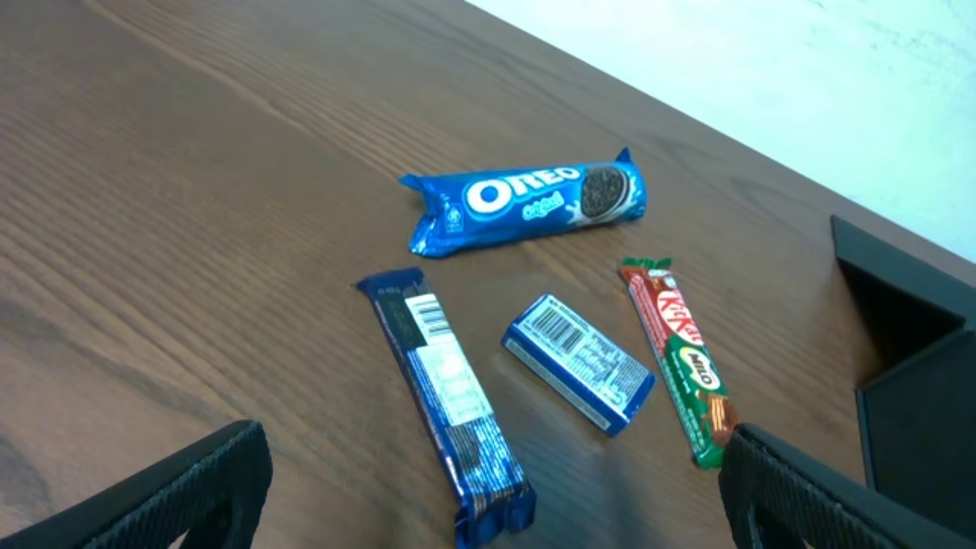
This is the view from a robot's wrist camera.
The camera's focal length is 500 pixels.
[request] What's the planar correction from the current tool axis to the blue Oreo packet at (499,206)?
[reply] Right by 0.2 in, down by 0.9 in.
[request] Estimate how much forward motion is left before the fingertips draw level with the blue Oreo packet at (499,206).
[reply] Approximately 8.5 in.
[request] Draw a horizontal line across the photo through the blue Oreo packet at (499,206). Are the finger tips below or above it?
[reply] Below.
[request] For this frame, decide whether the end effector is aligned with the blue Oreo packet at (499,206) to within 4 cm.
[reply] Yes.
